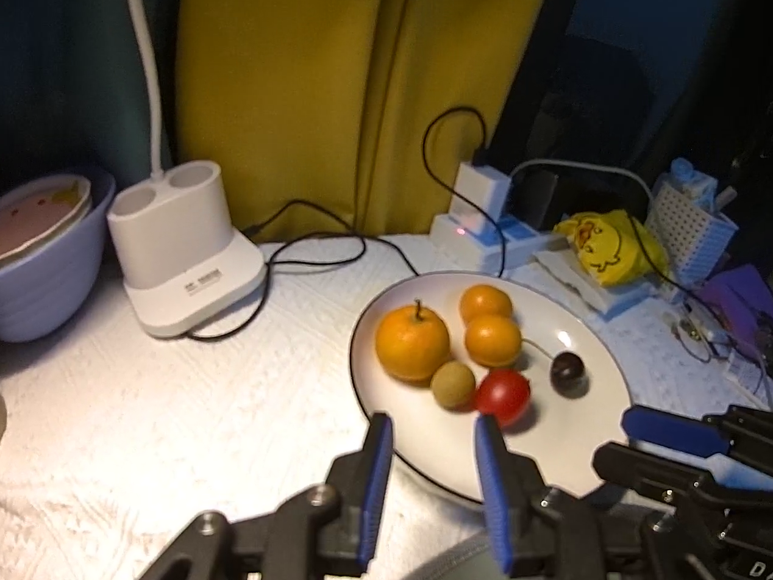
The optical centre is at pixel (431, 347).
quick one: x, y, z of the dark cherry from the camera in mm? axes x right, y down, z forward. (88, 26, 225)
